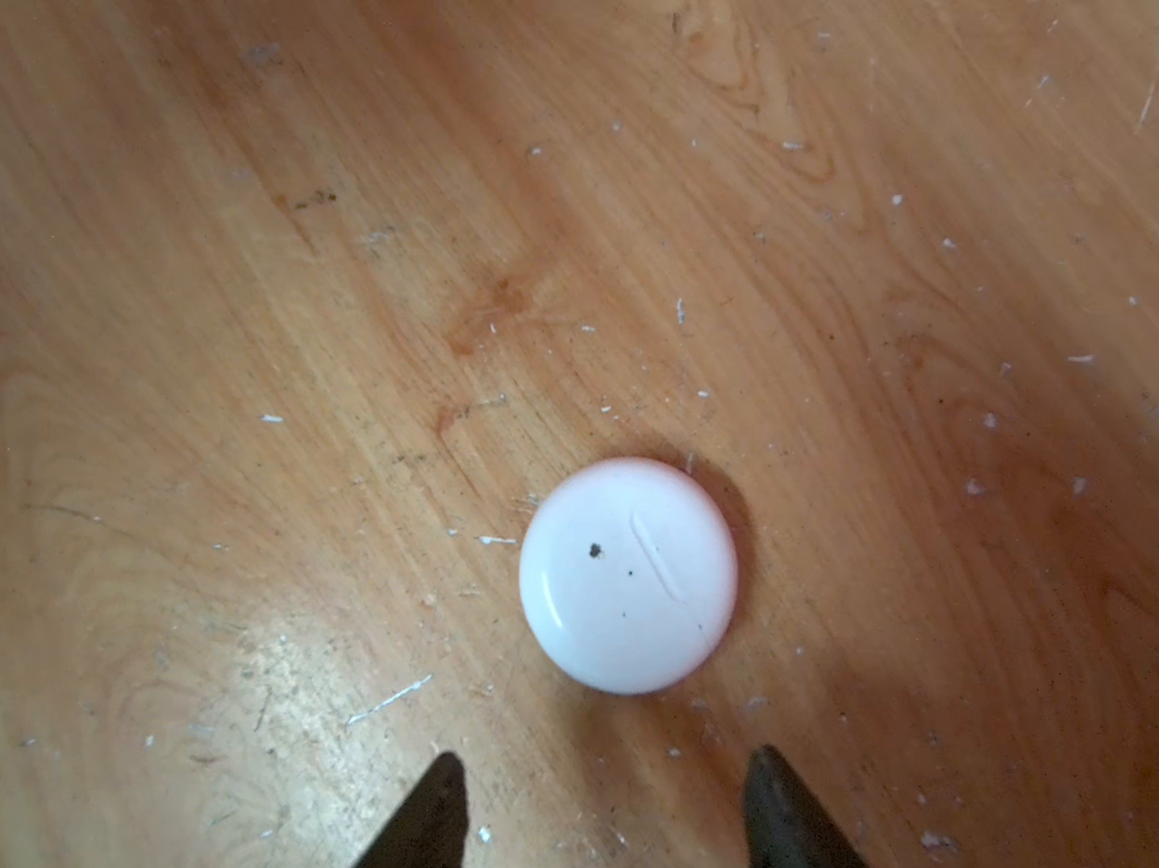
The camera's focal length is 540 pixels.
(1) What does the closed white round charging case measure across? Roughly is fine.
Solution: 49 mm.
